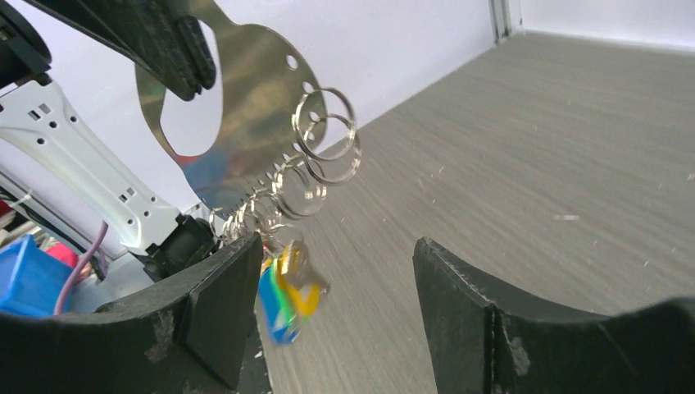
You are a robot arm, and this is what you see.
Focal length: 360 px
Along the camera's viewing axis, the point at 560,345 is 51 millimetres out.
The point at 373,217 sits 519 millimetres from the camera.
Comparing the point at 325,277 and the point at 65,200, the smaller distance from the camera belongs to the point at 325,277.
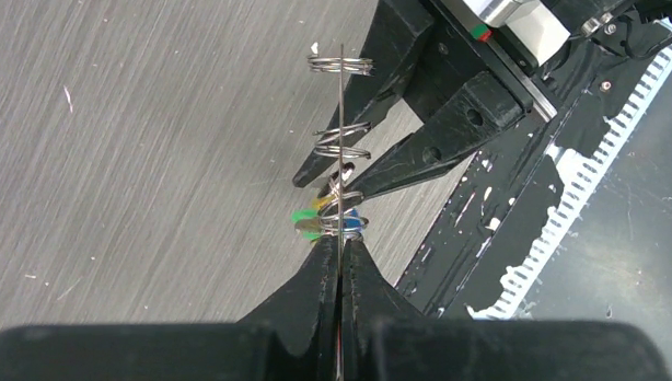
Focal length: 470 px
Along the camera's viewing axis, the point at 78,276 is 491 millimetres out.
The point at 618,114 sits 469 millimetres from the camera.
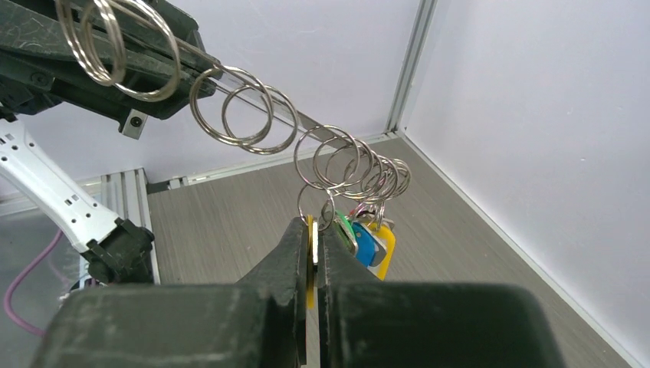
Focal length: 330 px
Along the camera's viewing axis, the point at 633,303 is 578 millimetres out.
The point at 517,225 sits 748 millimetres from the camera.
